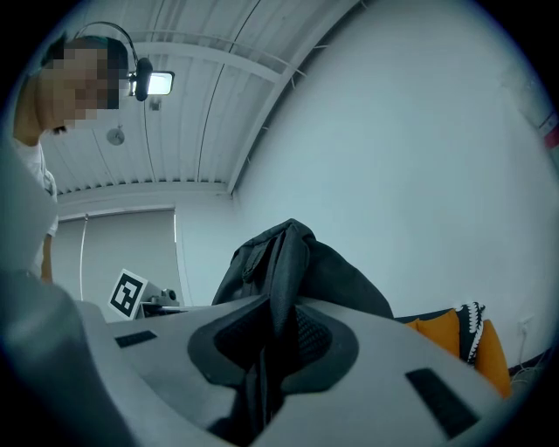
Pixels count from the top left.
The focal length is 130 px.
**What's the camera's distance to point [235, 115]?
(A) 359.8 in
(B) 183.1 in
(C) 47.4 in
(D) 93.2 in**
(C)

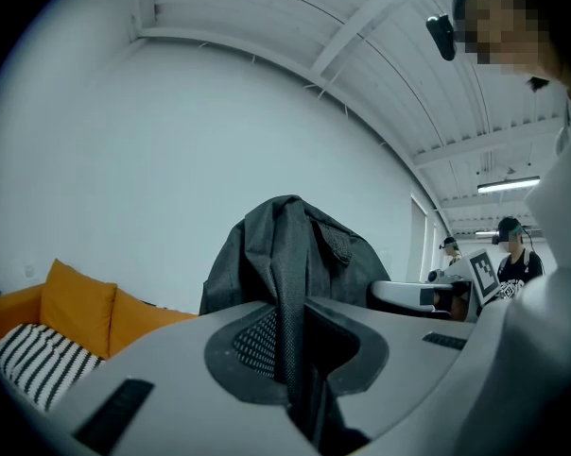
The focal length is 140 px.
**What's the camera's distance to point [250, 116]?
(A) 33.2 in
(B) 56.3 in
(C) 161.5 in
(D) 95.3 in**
(A)

